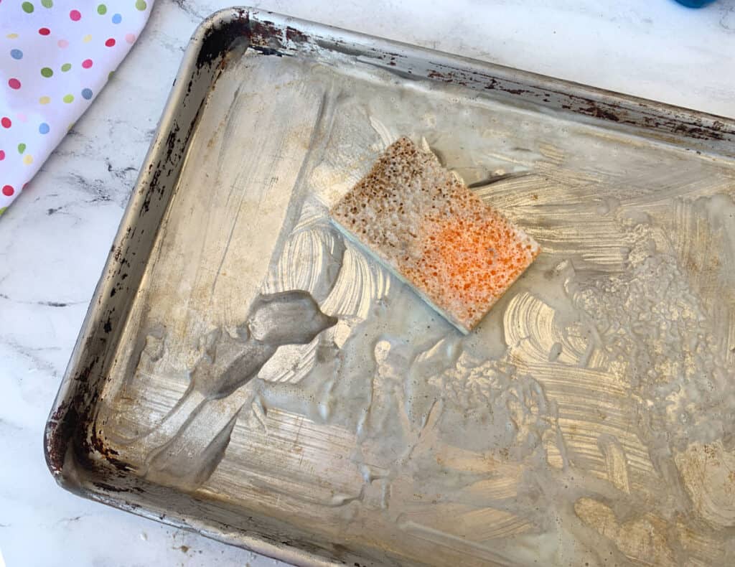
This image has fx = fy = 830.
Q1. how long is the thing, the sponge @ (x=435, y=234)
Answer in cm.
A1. 11.0 centimetres.

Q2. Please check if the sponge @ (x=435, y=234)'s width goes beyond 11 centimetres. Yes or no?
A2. No.

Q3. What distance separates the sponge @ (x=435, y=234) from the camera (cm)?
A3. 50.2 centimetres.

